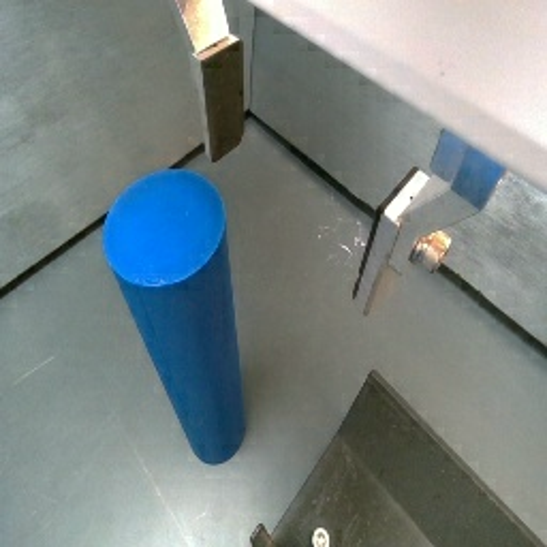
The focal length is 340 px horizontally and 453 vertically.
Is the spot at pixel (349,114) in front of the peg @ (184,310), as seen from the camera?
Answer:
No
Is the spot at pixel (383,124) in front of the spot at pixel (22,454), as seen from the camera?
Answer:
No
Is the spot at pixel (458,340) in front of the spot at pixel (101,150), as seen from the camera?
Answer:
Yes
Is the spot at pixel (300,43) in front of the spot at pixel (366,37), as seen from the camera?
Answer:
No
